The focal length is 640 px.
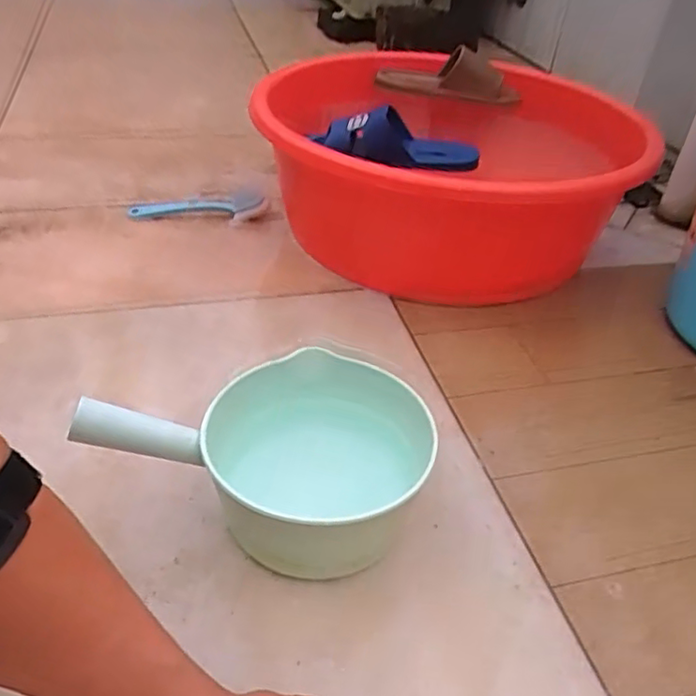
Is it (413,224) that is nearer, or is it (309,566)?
(309,566)

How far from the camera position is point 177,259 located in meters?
0.935

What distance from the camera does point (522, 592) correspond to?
55.2 cm

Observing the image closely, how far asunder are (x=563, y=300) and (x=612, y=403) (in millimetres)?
214

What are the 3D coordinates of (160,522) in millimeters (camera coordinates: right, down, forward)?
(-171, 159, 581)

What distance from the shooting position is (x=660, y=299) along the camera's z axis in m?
0.915

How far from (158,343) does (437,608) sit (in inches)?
17.90

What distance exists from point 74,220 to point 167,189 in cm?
42.7

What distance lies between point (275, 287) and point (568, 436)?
433 millimetres

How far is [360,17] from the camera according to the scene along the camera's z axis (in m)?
1.915

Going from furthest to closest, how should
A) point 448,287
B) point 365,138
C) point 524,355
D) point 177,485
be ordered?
point 448,287
point 365,138
point 524,355
point 177,485

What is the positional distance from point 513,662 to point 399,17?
1531mm

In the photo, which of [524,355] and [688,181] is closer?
[524,355]

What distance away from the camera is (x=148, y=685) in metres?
0.311

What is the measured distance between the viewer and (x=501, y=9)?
178.9cm

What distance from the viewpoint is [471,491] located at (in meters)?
0.623

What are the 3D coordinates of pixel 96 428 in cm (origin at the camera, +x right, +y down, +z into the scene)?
(-19.7, 6.3, 49.9)

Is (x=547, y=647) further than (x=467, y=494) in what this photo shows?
No

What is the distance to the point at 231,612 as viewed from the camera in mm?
522

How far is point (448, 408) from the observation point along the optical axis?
2.348ft

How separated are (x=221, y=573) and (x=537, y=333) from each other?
1.644 ft

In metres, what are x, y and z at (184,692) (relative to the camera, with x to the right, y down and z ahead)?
(-0.083, 0.175, 0.322)

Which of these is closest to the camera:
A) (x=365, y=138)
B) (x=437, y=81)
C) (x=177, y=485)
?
(x=177, y=485)
